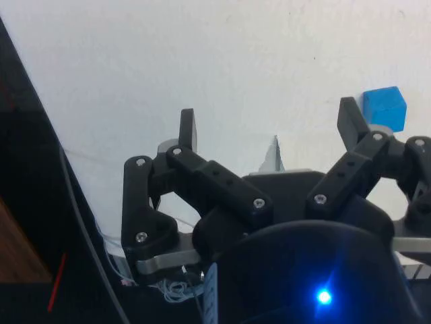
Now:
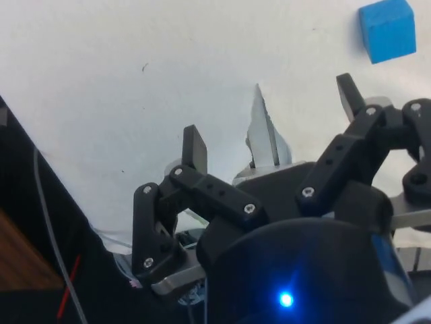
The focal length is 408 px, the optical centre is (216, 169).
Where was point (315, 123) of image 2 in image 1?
[314, 166]
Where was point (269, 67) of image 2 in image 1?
[288, 123]
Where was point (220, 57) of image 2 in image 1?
[250, 113]
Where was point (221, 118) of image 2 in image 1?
[240, 156]
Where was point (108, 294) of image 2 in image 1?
[96, 289]
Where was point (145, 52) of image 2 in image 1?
[190, 103]
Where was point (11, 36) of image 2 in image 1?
[75, 78]
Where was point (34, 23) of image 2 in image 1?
[99, 71]
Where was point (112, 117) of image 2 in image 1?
[146, 147]
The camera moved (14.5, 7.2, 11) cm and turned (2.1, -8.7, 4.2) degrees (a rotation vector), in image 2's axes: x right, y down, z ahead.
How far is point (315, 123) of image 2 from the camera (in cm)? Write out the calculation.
In image 1: (314, 166)
Lens distortion: small
Without the rotation = (314, 166) rotated by (-2.1, 8.7, -4.2) degrees = (383, 171)
Parallax in x = 383 − 315 = 68 px
Pixels from centre = 383 − 216 = 167 px
Depth = (focal length × move right − pixels from centre × move ahead) / parallax = (408 × 14.5 − 167 × 11) / 68 = (5916 − 1837) / 68 = 4079 / 68 = 60.0 cm
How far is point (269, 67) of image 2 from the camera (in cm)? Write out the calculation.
In image 1: (288, 123)
Lens distortion: small
Without the rotation = (288, 123) rotated by (-2.1, 8.7, -4.2) degrees = (350, 129)
Parallax in x = 350 − 269 = 81 px
Pixels from centre = 350 − 216 = 134 px
Depth = (focal length × move right − pixels from centre × move ahead) / parallax = (408 × 14.5 − 134 × 11) / 81 = (5916 − 1474) / 81 = 4442 / 81 = 54.8 cm
